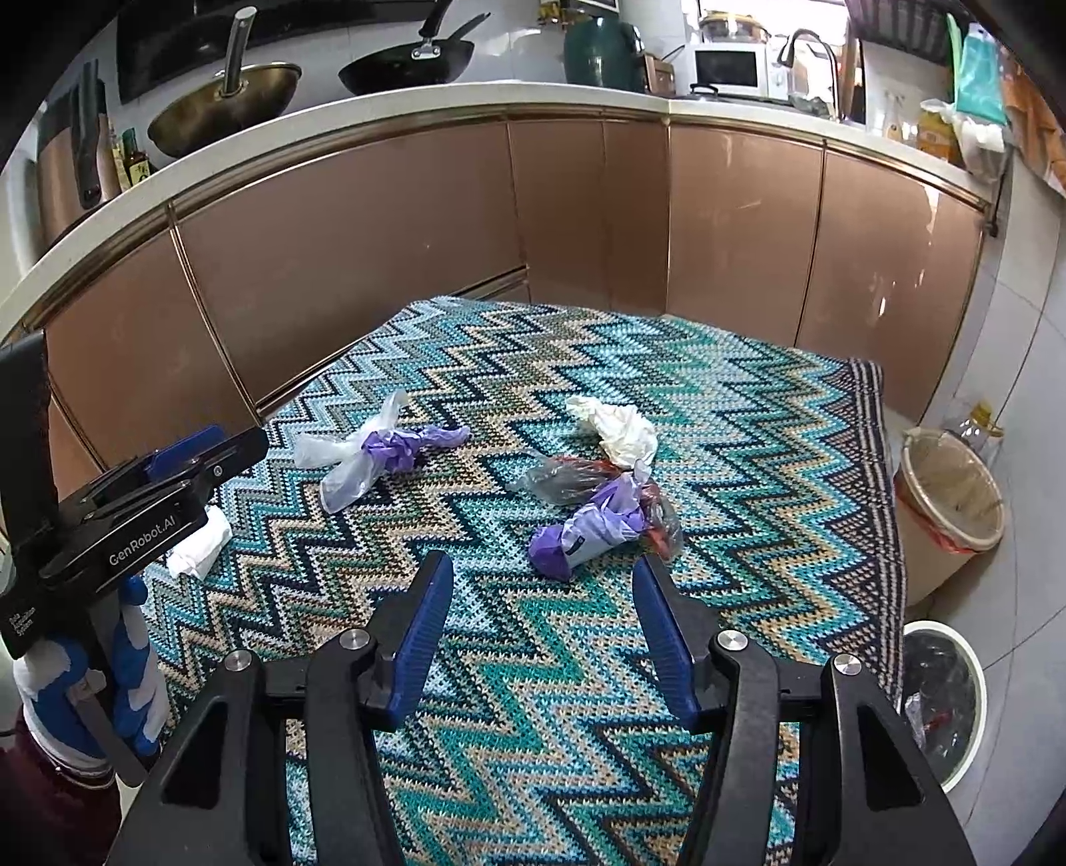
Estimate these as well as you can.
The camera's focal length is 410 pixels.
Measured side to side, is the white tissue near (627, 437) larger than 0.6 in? Yes.
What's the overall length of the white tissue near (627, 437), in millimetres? 66 mm.
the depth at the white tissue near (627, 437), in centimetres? 29 cm.
